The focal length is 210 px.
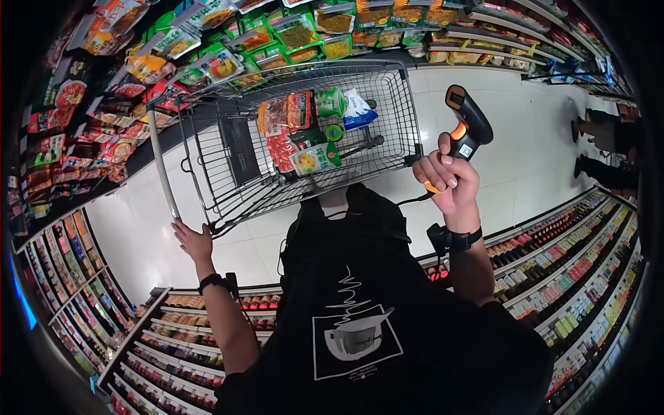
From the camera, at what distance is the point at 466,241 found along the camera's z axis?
0.336 m

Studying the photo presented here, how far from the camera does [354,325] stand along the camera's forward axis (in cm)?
25.1

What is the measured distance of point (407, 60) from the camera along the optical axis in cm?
105.8

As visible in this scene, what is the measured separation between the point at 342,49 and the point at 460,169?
900 mm

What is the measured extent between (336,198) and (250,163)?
74.0cm

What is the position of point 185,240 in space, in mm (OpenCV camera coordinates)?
(-434, 97, 520)

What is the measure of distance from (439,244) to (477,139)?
0.216m

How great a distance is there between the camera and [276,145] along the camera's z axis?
2.999 ft

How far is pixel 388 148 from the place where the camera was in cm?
90.4

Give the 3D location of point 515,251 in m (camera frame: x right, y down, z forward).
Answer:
(1.632, 0.379, 1.317)

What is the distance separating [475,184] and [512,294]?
1.479m

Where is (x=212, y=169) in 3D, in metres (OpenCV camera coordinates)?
(-0.394, -0.130, 0.616)

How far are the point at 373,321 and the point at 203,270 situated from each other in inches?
18.03

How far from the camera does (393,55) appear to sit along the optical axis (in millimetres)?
1025

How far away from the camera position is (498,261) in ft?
4.318

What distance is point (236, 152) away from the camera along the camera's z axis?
2.349 ft

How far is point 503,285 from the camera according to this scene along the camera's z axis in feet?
3.569
